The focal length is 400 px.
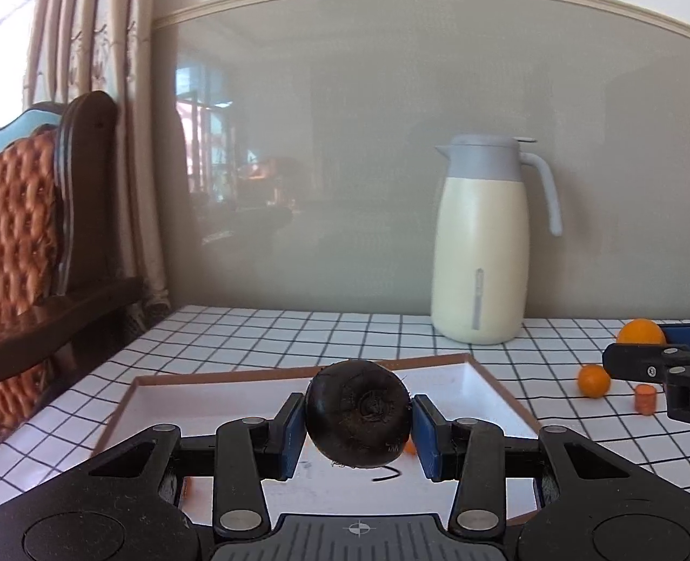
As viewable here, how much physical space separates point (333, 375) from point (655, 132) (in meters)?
0.71

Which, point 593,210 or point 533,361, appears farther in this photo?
point 593,210

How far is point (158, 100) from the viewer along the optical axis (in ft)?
2.12

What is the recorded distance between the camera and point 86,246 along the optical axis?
56.7 centimetres

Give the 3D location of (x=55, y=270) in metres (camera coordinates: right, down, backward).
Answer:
(-0.465, -0.024, -0.529)

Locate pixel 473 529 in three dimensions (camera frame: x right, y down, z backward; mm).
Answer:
(21, 41, -55)

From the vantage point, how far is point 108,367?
17.90 inches

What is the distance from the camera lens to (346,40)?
573mm

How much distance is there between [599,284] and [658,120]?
31.8 cm

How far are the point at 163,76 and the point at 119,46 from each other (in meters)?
0.11

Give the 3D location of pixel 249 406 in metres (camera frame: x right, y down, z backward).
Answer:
(-0.090, 0.117, -0.361)

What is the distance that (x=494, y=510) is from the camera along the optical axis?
0.06 m

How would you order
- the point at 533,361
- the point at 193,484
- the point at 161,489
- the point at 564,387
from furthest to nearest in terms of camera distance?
the point at 533,361 > the point at 564,387 > the point at 193,484 > the point at 161,489

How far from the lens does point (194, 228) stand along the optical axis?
69.7cm

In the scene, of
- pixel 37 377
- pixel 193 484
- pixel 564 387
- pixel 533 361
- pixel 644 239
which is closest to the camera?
pixel 193 484

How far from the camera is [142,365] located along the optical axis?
46.3cm

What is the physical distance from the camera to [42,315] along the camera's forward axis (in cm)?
44.4

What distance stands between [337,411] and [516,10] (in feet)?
2.21

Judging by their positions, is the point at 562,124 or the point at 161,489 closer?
the point at 161,489

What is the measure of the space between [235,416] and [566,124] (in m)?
0.62

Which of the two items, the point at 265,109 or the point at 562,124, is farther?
the point at 265,109

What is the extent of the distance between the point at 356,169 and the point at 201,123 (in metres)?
0.29

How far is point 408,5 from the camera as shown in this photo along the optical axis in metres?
0.54
